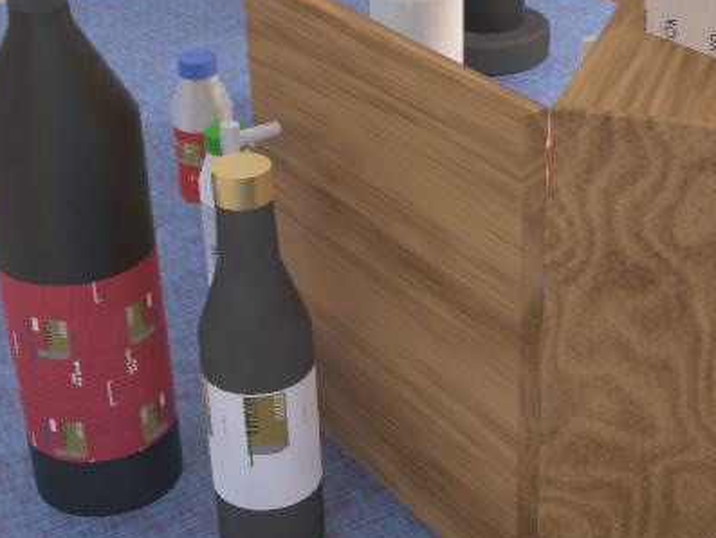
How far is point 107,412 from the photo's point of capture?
82.6 cm

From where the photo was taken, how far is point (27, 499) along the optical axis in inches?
34.57

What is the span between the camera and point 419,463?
0.818 m

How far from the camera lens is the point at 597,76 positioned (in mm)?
669

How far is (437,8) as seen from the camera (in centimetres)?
117.1

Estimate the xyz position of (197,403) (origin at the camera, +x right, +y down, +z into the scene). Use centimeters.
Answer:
(-10.4, 8.7, 95.8)

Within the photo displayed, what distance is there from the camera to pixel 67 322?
0.795m

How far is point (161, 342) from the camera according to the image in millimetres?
839

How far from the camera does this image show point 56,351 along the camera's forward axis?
0.805 metres

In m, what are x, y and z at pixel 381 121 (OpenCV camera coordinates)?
(0.012, -0.074, 0.741)

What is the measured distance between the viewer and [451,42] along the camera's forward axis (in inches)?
47.03
